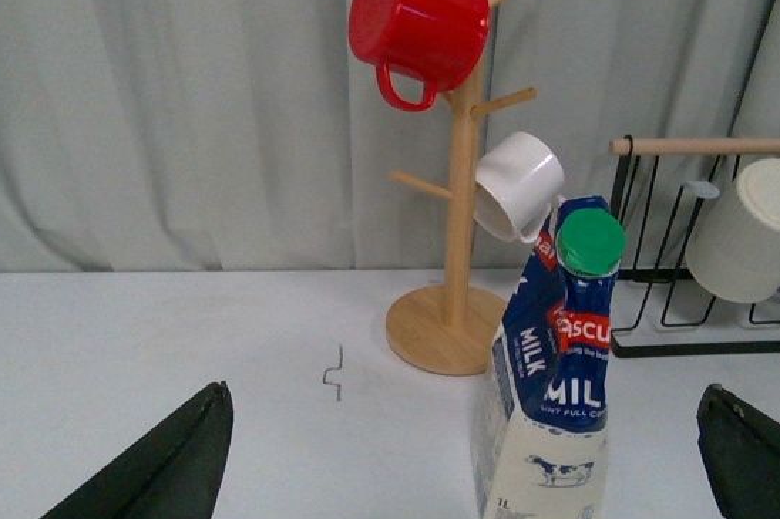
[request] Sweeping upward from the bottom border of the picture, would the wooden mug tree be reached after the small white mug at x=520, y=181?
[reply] no
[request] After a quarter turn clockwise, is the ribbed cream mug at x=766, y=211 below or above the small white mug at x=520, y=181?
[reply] below
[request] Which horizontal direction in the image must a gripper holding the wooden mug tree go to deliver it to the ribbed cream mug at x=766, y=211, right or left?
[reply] right
